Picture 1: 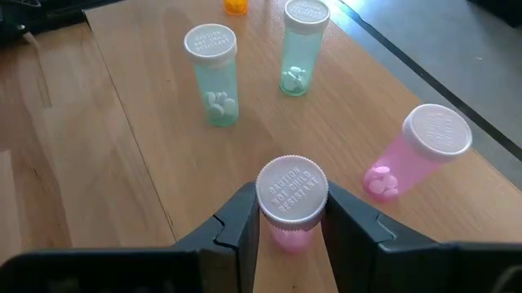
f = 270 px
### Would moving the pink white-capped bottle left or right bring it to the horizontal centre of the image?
Left

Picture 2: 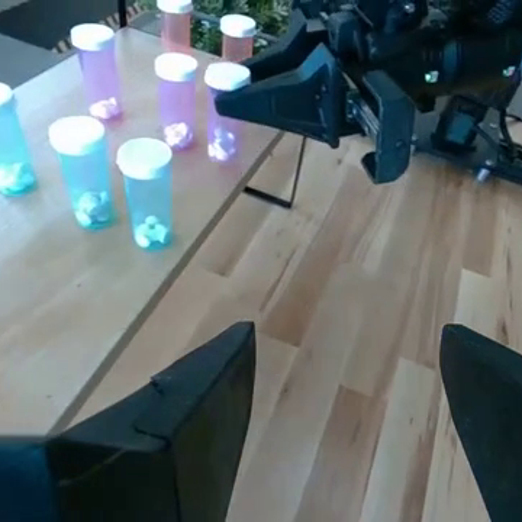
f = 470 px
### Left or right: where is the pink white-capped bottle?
Left

